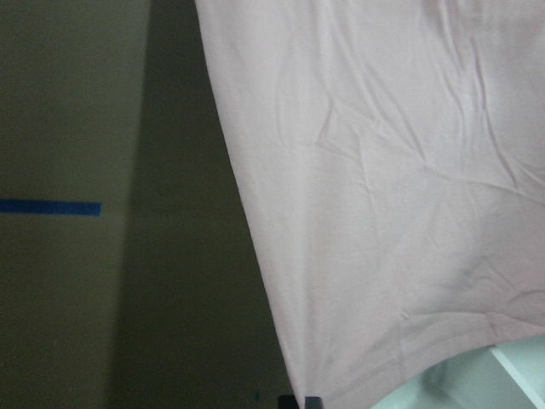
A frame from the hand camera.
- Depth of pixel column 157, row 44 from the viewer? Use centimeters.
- 28cm
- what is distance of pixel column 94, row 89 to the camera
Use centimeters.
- 28cm
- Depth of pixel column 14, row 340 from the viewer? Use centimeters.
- 28cm
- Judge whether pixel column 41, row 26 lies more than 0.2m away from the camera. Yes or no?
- yes
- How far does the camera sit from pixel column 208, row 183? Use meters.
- 0.30m
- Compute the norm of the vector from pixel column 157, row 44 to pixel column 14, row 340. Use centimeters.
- 23cm
